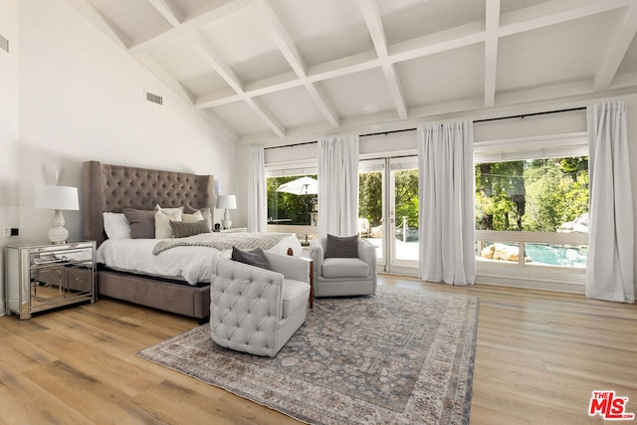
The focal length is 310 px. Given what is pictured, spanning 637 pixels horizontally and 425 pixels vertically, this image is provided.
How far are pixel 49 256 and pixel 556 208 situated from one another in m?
6.37

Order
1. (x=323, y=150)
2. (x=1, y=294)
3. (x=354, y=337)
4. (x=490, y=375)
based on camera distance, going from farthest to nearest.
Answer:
(x=323, y=150) → (x=1, y=294) → (x=354, y=337) → (x=490, y=375)

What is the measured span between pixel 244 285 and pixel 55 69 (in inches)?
152

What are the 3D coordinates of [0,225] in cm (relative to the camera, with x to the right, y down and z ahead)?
(-341, 14, 331)

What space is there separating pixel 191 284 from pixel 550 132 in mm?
4863

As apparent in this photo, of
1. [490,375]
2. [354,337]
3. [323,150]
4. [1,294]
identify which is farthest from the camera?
[323,150]

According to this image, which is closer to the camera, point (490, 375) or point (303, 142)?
point (490, 375)

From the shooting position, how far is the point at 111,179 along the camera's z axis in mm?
4344

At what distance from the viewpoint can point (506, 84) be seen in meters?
4.16

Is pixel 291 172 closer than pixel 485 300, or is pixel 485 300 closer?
pixel 485 300

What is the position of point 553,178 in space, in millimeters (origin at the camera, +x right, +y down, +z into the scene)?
(3352, -482, 4402)

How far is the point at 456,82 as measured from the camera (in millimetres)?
4281

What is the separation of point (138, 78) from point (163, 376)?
14.8 feet

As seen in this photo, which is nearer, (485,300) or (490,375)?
(490,375)

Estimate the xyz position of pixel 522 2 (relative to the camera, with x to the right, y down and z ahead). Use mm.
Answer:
(2068, -2134, 3141)

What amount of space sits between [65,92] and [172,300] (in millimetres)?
3088

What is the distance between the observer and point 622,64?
11.9 ft

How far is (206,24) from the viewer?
374 cm

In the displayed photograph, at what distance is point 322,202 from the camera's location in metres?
5.66

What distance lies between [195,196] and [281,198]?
1733 millimetres

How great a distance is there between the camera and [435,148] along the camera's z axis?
186 inches

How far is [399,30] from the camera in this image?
3.70 meters

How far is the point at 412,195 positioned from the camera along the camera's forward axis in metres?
5.29
